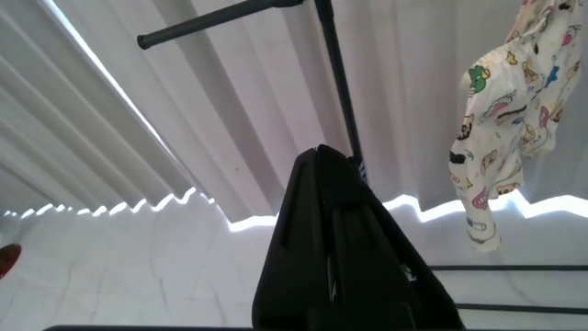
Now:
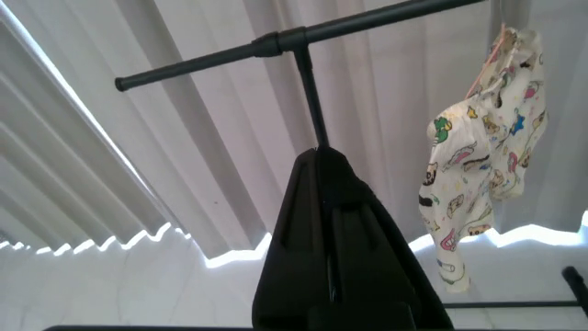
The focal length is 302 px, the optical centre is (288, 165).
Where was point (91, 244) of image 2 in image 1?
[124, 206]
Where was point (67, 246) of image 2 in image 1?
[103, 208]
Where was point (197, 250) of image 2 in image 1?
[221, 214]
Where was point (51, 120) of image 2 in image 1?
[80, 88]
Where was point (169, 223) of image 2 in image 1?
[194, 188]
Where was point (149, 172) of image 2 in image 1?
[173, 137]
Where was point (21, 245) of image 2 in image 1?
[63, 207]
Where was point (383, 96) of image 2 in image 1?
[410, 52]
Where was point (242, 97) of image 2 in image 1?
[262, 59]
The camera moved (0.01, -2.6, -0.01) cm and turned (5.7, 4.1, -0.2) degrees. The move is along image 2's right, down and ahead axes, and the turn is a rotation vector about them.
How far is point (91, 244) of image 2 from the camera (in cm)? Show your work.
Match in image 1: (124, 206)
Lens distortion: small
Without the rotation = (124, 206) rotated by (-5.7, -4.1, 0.2) degrees = (91, 239)
Parallax in y = 239 − 244 = -5 px, too small to triangulate
Depth by eye ≈ 189.5 cm
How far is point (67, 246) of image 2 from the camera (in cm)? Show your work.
Match in image 1: (103, 208)
Lens distortion: small
Without the rotation = (103, 208) rotated by (-5.7, -4.1, 0.2) degrees = (67, 241)
Parallax in y = 241 − 246 = -5 px, too small to triangulate
Depth by eye ≈ 193.7 cm
